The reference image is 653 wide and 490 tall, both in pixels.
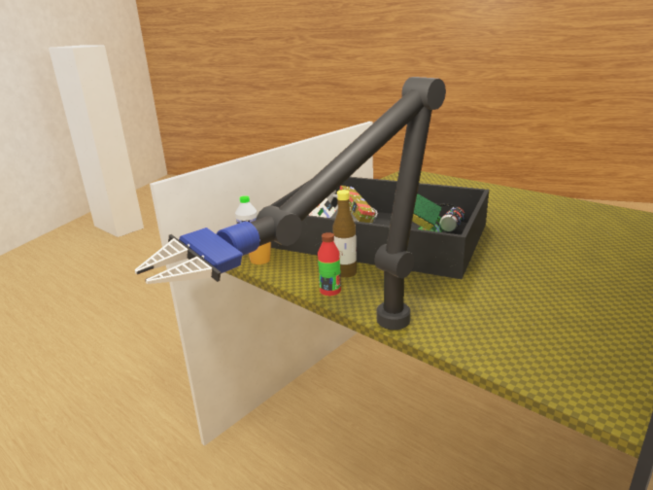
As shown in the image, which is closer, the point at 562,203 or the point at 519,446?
the point at 562,203

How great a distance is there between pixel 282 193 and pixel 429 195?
61.0 cm

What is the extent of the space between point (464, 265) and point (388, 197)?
48.8 cm

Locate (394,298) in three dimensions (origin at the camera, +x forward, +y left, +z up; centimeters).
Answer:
(107.2, -14.7, -11.8)

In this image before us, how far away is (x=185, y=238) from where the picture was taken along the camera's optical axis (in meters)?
0.759

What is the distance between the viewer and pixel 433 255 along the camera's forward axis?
4.239 feet

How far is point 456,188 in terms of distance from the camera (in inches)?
62.72

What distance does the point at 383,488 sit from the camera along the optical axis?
176.9 cm

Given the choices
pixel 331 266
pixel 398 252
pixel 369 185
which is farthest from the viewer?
pixel 369 185

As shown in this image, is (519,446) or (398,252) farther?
(519,446)

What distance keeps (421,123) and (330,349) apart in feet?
5.671

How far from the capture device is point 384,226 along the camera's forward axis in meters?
1.326

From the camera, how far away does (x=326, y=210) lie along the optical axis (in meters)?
1.509

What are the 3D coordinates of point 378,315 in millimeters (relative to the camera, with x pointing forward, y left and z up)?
(1099, -116, -157)

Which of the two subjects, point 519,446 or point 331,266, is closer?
point 331,266

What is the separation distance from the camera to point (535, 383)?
91.6 cm

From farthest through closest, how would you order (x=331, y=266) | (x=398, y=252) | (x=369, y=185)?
(x=369, y=185) > (x=331, y=266) > (x=398, y=252)

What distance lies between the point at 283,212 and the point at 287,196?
2.394 ft

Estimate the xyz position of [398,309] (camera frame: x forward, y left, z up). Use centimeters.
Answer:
(108.5, -16.0, -14.3)

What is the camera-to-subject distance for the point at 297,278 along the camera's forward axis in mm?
1329

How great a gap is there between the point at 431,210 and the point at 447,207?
0.242 meters

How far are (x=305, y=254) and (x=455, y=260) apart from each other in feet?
1.444

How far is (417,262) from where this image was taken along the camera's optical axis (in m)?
1.321
